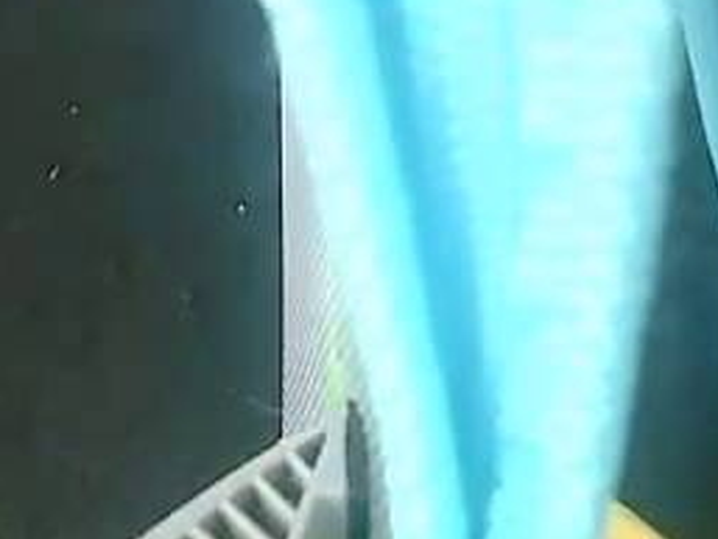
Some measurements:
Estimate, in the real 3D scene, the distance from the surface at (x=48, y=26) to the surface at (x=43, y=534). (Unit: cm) About 17.0 centimeters.
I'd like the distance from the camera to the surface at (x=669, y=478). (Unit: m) About 0.264 meters.
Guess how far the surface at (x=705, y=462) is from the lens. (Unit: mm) About 263 millimeters.
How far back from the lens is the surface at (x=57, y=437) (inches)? About 12.9 inches.
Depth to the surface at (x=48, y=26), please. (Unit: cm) About 41.0 centimeters.
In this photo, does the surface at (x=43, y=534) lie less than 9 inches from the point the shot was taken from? No.
